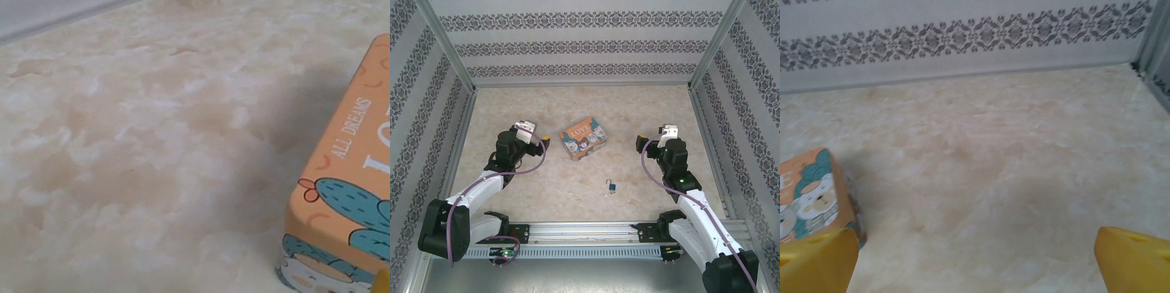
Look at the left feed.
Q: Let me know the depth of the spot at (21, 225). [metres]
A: 0.289
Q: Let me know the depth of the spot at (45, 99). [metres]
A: 0.376
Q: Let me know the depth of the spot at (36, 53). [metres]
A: 0.425
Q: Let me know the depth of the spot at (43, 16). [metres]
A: 0.481
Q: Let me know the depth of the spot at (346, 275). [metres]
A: 0.214
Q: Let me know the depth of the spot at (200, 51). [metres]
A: 0.415
